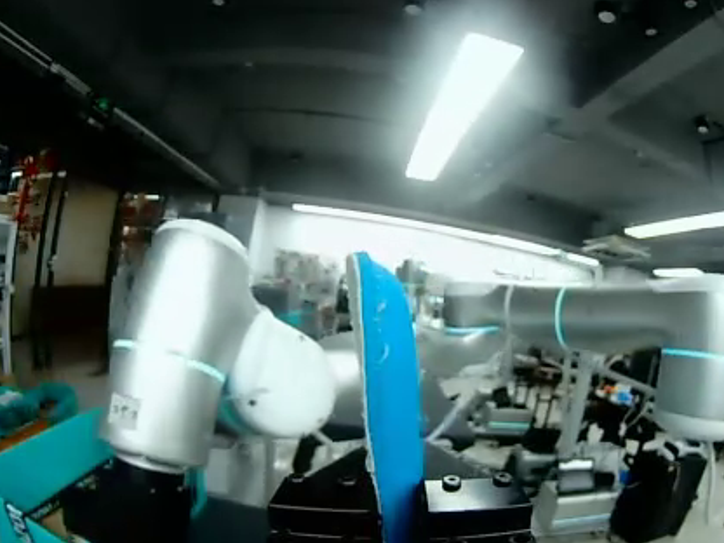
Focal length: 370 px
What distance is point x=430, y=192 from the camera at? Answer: Approximately 470 cm
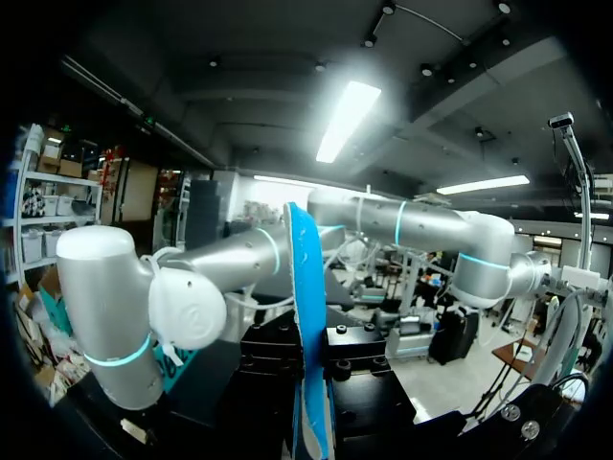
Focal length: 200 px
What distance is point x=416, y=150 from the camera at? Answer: Approximately 288 cm
